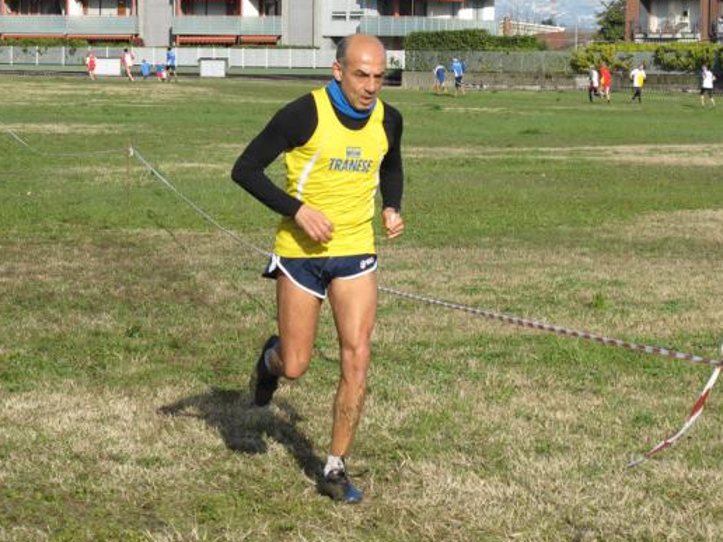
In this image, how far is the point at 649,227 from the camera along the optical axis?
1858cm

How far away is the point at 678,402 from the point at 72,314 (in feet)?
16.8

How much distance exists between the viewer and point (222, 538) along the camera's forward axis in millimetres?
6311

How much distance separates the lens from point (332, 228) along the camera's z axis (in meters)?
6.66

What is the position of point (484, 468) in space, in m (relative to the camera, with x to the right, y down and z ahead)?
(0.60, 0.96, 7.34)

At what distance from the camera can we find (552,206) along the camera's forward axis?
2095cm

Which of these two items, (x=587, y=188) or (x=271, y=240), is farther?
(x=587, y=188)

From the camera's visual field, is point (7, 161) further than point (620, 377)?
Yes

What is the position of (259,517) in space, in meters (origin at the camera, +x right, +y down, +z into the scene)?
(-0.44, 1.08, 6.60)

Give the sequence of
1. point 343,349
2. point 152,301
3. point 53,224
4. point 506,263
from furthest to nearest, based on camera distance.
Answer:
point 53,224 → point 506,263 → point 152,301 → point 343,349

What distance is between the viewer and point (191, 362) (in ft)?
32.9

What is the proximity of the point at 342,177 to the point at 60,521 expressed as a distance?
1.95 metres

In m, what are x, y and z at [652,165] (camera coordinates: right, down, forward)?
(5.49, -1.98, 28.48)

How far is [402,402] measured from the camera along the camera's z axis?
28.7ft

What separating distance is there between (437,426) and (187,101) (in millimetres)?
47920

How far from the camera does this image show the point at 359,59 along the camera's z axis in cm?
657

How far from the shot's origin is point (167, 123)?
134 ft

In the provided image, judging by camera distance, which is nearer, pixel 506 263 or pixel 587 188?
pixel 506 263

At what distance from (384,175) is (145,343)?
3.92 meters

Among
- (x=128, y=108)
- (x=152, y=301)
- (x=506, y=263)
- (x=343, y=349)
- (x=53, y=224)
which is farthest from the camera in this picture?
(x=128, y=108)

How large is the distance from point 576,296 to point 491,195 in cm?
973

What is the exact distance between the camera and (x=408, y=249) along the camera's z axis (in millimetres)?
16451

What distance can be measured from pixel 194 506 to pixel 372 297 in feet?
4.03
